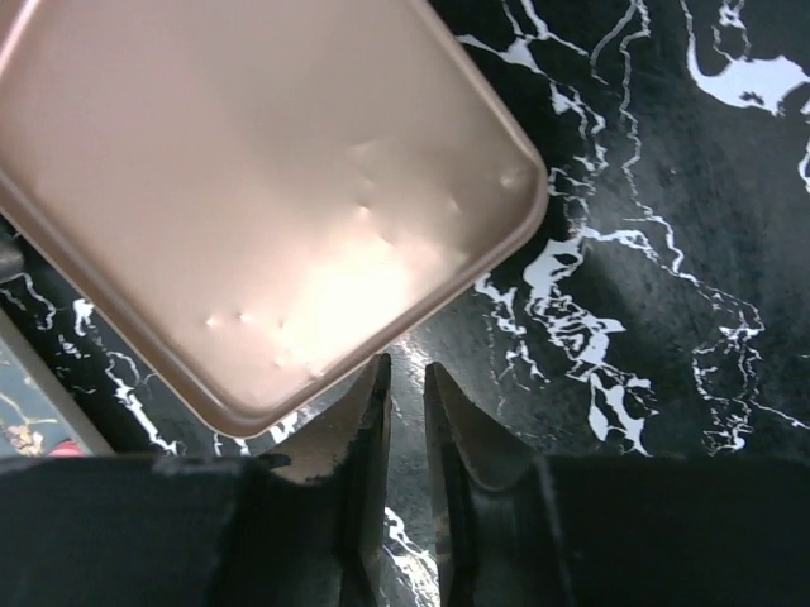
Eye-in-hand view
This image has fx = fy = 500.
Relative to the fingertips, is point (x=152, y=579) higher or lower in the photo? Lower.
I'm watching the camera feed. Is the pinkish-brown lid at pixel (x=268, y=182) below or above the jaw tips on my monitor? Above.
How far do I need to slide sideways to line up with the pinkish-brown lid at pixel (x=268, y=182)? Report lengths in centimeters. Left by 5.2 centimeters.
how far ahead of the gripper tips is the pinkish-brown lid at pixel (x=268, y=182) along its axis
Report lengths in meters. About 0.079 meters.
